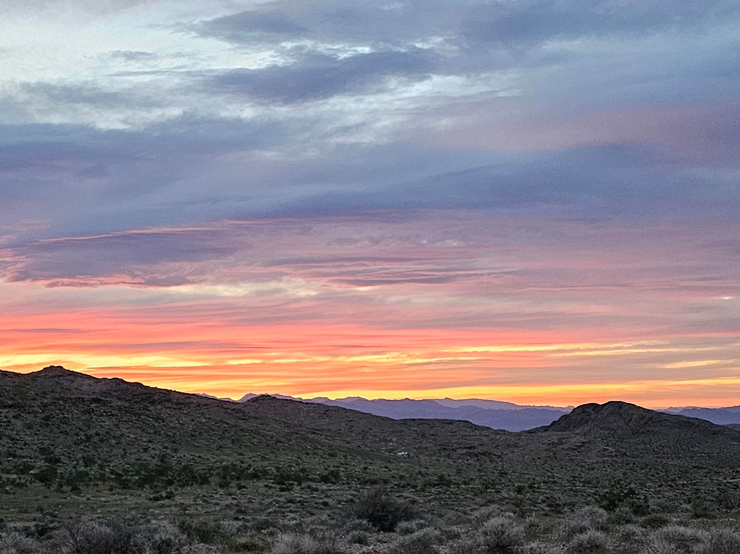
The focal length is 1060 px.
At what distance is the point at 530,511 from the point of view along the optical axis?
32.3 m

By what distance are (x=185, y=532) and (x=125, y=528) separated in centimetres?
295

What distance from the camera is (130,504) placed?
32772 millimetres

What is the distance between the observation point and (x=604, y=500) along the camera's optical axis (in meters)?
35.7

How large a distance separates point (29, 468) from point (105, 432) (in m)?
22.8

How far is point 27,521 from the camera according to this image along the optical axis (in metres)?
26.4

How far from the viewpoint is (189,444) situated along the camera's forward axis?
75.1 meters

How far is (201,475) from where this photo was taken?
163 ft

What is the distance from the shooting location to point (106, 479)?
44693mm

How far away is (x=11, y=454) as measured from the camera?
54775 mm

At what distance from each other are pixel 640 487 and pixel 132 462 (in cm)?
2867

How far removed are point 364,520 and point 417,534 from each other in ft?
18.5

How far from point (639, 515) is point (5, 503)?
19114 mm

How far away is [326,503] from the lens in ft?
111

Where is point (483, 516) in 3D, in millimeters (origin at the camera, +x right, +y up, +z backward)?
(3135, -6652, -28801)

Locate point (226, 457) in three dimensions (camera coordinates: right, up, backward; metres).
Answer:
(-9.81, -12.38, -70.44)

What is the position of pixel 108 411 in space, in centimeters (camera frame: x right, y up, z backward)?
(-1977, -1022, -7811)
